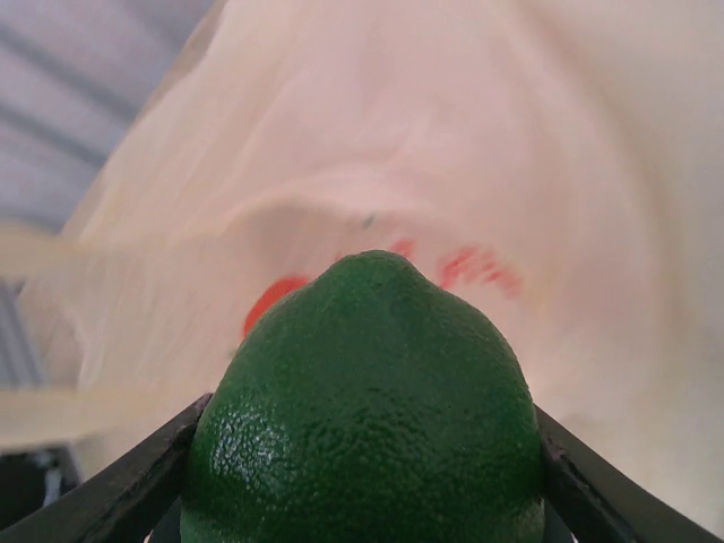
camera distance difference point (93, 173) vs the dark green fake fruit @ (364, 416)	512mm
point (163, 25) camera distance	537mm
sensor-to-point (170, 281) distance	399mm
